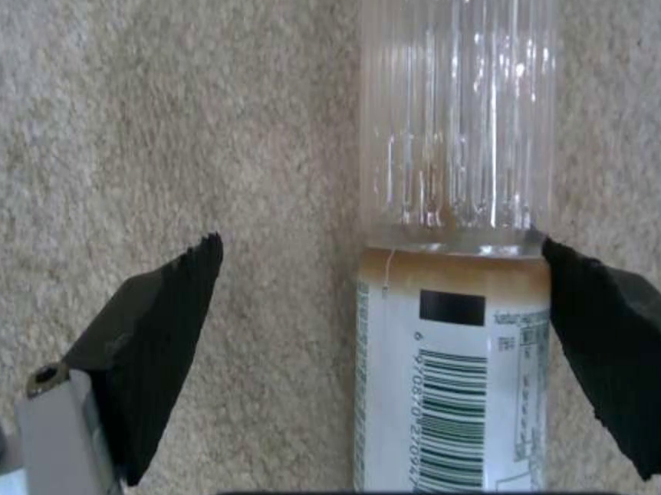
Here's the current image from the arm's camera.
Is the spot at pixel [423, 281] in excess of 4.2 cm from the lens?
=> Yes
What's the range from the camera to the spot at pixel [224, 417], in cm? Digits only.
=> 12.5
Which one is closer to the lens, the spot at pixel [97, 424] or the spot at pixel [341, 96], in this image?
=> spot at pixel [97, 424]
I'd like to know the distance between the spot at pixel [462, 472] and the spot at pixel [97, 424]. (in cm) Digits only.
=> 7.4
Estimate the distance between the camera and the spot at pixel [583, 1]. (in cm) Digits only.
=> 11.9
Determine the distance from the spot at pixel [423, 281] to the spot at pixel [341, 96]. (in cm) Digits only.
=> 6.0
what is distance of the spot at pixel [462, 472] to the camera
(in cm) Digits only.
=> 8.3
